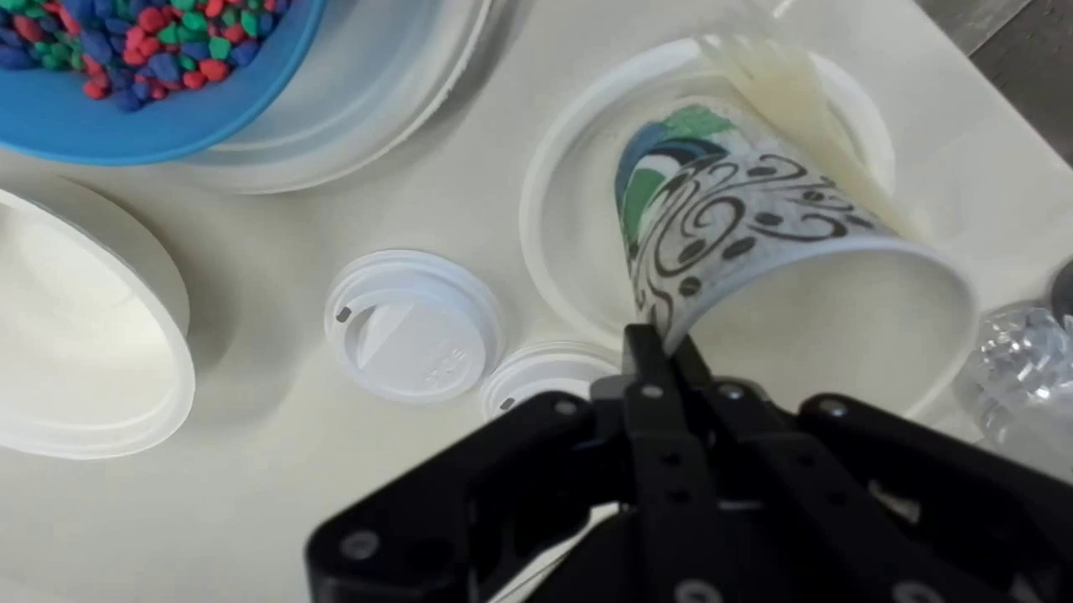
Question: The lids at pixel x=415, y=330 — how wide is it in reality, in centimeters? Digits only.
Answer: 8.4

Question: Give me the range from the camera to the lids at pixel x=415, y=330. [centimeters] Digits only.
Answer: 29.7

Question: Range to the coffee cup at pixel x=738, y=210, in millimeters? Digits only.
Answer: 156

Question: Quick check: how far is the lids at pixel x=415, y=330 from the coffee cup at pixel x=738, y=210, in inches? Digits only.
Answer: 7.2

